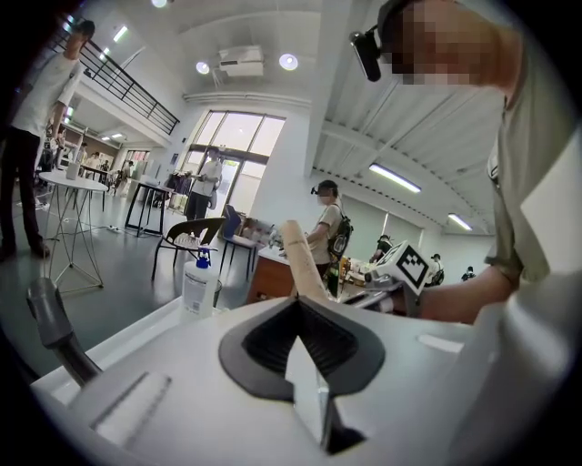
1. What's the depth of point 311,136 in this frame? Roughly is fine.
7 ft
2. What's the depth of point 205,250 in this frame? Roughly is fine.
1 ft
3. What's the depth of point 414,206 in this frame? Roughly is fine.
12 ft
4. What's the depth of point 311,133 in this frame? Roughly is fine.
7 ft
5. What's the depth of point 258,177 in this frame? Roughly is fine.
13 ft
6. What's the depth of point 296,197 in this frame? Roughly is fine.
12 ft
